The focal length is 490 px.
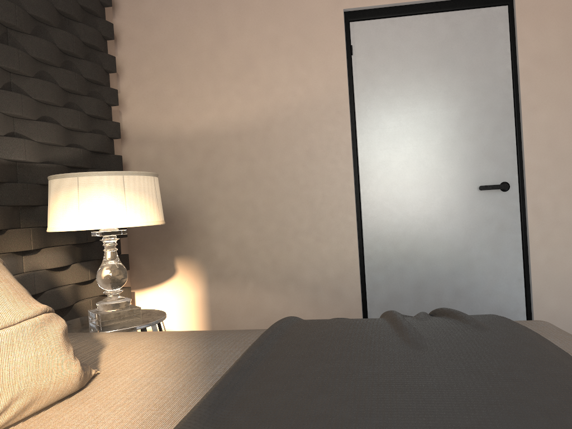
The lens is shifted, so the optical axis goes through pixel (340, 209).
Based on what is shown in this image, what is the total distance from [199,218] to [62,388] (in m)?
2.37

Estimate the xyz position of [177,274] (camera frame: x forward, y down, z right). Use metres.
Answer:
(3.12, 0.41, -1.03)

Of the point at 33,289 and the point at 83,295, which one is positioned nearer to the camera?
the point at 33,289

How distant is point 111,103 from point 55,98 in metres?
0.53

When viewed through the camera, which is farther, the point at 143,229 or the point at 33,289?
the point at 143,229

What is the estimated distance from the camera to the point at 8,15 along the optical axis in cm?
214

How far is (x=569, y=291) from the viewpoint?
283 centimetres

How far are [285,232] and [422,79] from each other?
124 centimetres

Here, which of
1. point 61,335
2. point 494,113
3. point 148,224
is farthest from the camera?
point 494,113

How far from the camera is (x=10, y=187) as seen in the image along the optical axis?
210 cm

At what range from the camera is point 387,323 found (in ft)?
3.84

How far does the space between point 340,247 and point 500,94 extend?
1316 mm

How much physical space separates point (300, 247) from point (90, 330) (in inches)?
52.1

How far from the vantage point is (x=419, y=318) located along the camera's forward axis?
125 centimetres

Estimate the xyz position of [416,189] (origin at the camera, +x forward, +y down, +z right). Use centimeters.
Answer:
(298, -12, 47)

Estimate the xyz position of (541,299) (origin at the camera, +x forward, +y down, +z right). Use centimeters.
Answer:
(285, 52, 117)

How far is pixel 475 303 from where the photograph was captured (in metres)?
2.95

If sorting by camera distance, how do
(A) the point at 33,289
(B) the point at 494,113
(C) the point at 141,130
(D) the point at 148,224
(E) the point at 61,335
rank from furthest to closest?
(C) the point at 141,130, (B) the point at 494,113, (A) the point at 33,289, (D) the point at 148,224, (E) the point at 61,335

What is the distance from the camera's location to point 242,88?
3.04m

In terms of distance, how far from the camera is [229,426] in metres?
0.63

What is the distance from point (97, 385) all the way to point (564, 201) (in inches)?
104

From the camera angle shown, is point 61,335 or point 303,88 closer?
point 61,335

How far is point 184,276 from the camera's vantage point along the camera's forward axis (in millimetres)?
3111
